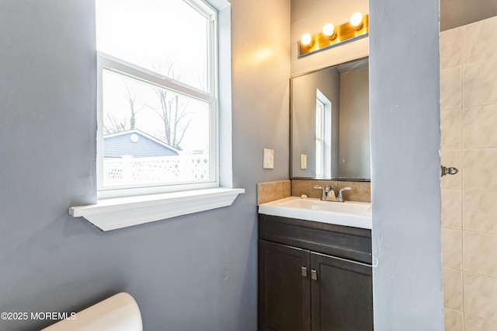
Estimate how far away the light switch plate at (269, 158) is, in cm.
154.0
